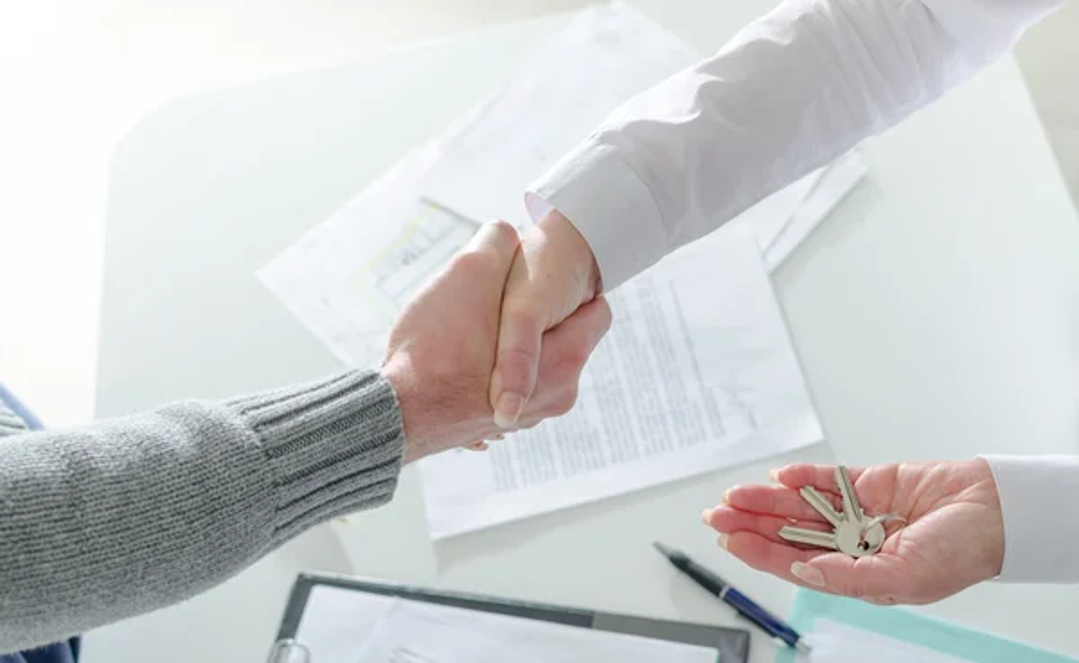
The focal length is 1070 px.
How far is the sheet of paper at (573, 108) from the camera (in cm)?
109.5
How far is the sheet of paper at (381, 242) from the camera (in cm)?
104.6
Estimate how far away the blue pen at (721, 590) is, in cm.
82.2
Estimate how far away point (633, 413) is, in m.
0.921
